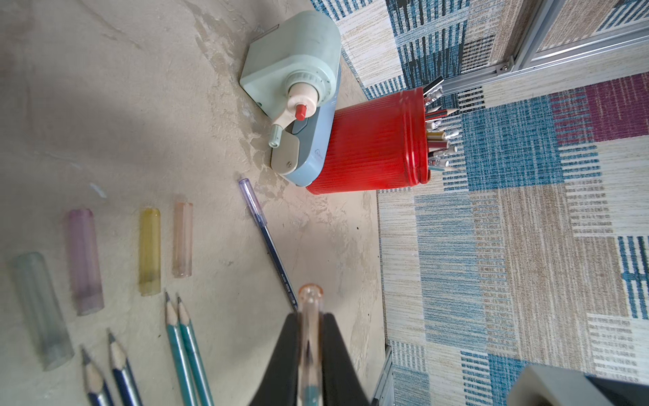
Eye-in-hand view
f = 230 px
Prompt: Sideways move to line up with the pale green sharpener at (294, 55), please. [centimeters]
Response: Left by 1.6 centimeters.

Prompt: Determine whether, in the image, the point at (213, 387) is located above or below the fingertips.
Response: Below.

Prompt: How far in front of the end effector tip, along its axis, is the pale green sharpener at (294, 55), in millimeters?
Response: 148 millimeters.

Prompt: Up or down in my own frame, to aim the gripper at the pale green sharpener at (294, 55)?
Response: Up.

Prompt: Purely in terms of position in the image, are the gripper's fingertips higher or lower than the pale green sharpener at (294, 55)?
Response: Lower.

